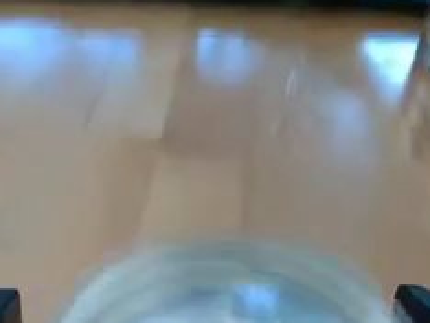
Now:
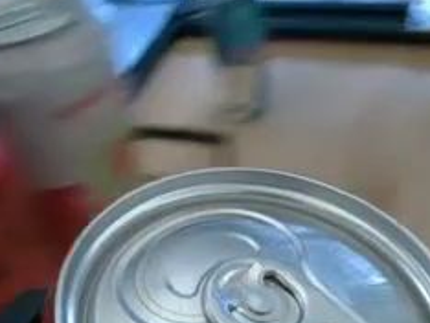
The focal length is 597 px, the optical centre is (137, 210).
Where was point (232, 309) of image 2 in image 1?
moved
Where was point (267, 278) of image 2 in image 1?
moved
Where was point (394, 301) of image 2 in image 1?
moved
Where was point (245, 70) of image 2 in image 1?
out of view
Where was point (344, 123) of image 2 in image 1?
out of view
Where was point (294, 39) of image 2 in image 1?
out of view
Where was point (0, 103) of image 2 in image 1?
out of view
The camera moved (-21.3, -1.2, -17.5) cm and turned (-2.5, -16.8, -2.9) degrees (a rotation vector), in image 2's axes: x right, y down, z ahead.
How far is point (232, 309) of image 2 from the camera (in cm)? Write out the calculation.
Match in image 1: it moved, so can't triangulate
Estimated depth ≈ 7.7 cm
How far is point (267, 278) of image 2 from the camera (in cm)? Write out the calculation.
Match in image 1: it moved, so can't triangulate
Estimated depth ≈ 8.2 cm
